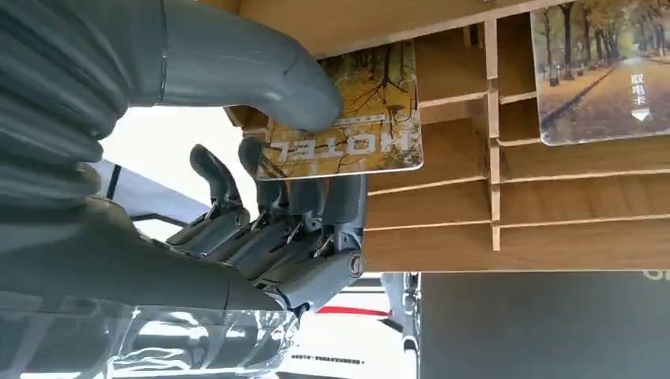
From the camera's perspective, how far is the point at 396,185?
0.170 metres

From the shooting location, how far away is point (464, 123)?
0.166 metres

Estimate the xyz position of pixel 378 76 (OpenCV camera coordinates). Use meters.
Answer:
(0.016, -0.045, 0.131)

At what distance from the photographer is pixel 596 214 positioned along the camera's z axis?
0.156 metres

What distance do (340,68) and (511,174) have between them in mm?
89

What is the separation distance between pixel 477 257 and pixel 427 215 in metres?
0.041

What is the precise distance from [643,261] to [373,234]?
138 millimetres

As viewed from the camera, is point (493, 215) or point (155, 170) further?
point (155, 170)

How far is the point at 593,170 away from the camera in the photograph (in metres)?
0.140

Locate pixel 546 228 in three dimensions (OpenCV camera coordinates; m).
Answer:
(0.116, 0.020, 0.186)

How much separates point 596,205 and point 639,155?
0.029 meters

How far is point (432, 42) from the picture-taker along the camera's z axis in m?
0.139

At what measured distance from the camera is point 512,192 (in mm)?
172

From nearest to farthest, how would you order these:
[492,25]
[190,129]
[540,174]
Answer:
[492,25] → [540,174] → [190,129]

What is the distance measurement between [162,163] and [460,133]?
368mm

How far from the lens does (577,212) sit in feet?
0.522

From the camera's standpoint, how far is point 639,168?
0.442ft

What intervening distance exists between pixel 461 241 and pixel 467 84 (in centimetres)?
10.4

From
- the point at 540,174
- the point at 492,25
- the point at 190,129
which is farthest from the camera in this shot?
the point at 190,129

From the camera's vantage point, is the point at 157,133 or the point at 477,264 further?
the point at 157,133

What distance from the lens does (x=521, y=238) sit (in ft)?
0.620

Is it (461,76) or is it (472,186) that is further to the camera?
(472,186)

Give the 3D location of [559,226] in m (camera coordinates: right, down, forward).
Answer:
(0.122, 0.019, 0.184)
